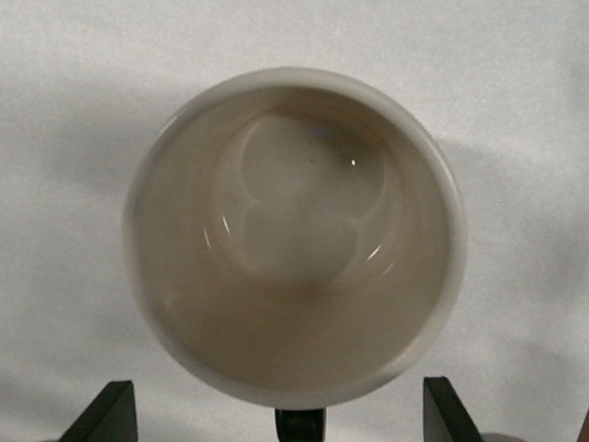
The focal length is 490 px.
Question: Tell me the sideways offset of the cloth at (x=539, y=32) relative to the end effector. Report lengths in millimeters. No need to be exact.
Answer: 103 mm right

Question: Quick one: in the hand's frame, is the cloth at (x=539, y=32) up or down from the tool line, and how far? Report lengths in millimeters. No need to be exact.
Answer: 126 mm up

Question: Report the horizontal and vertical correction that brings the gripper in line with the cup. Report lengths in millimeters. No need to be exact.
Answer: 3 mm right and 47 mm up

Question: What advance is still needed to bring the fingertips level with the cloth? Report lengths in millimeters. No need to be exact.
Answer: About 47 mm

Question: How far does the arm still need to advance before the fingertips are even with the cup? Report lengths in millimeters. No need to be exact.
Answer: About 52 mm

